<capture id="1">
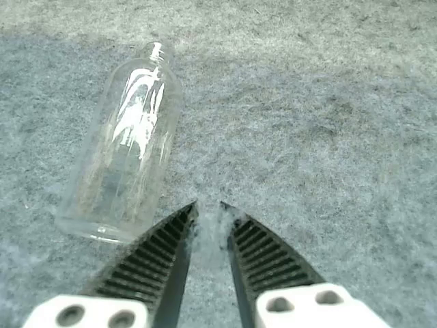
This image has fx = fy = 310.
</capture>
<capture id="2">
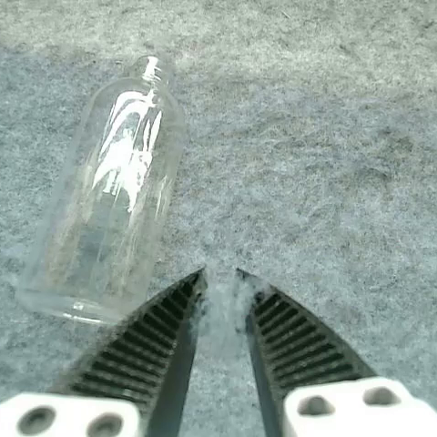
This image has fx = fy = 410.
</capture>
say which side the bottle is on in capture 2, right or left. left
